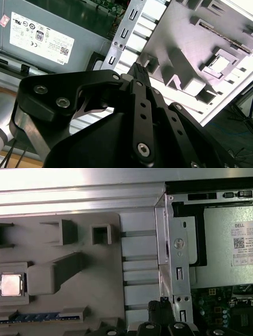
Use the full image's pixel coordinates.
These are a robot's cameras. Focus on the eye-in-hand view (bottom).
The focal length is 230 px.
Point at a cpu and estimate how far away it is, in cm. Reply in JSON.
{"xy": [11, 284], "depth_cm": 34.9}
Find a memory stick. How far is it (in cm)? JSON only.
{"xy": [36, 316], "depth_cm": 35.1}
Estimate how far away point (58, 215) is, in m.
0.372
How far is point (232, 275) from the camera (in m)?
0.218
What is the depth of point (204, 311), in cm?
35.4
